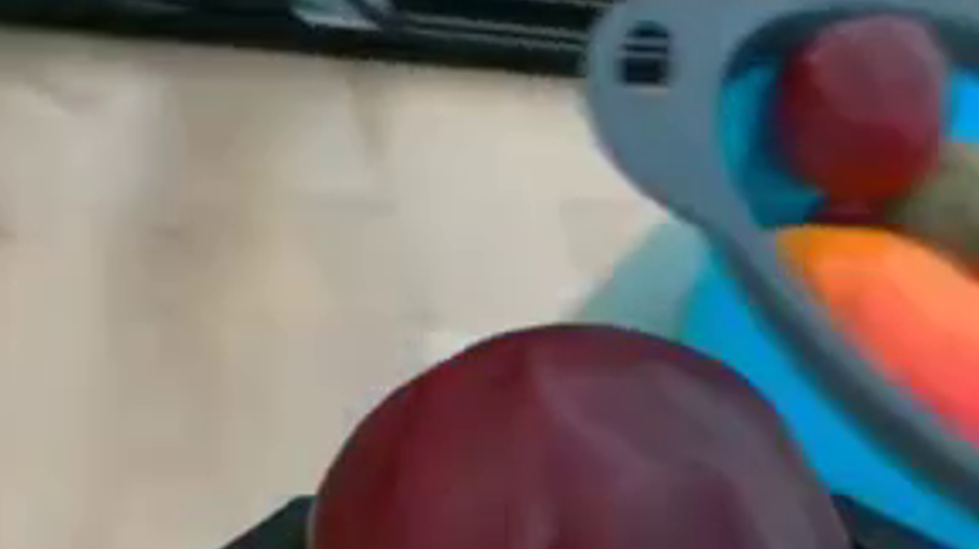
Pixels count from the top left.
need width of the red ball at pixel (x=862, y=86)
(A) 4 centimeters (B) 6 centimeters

A

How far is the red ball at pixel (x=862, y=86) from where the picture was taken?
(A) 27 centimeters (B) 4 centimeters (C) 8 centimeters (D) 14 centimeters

A

